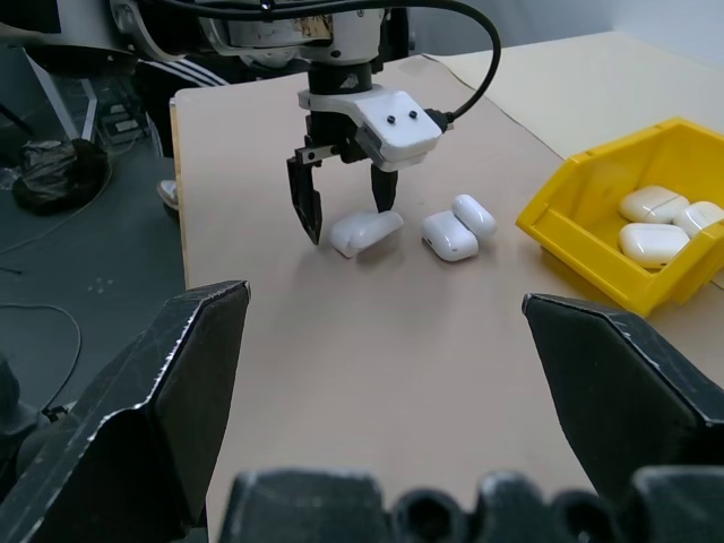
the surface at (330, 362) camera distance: 29 centimetres.
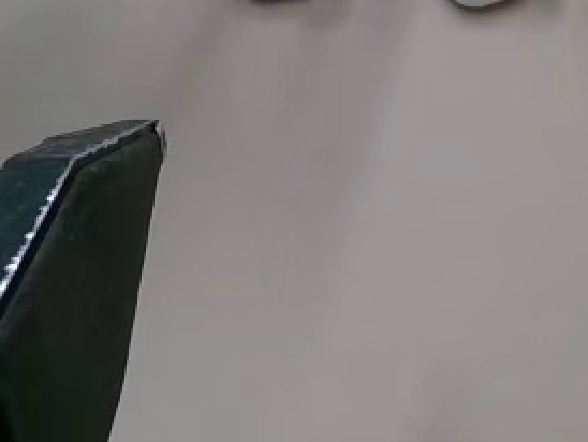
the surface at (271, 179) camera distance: 30 centimetres.
